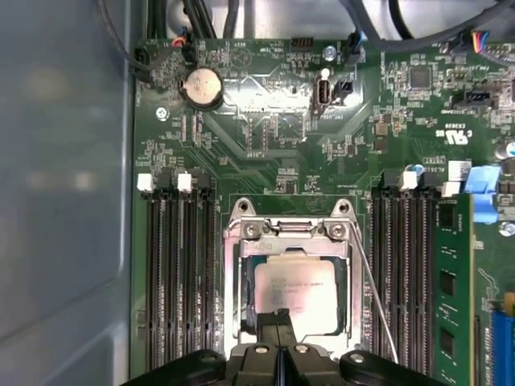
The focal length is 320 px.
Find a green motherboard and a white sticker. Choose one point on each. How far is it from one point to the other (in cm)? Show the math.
Green motherboard: pixel (279, 148), depth ≈ 17.9 cm
White sticker: pixel (459, 169), depth ≈ 17.9 cm
Difference in the image plane ≈ 10.2 cm
Depth difference = 17.9 − 17.9 = 0.0 cm
Distance = √(difference in the image plane² + depth difference²) = √(10.2² + 0.0²) = 10.2 cm
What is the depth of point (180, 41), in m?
0.162
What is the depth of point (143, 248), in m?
0.176
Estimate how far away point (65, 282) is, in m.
0.122
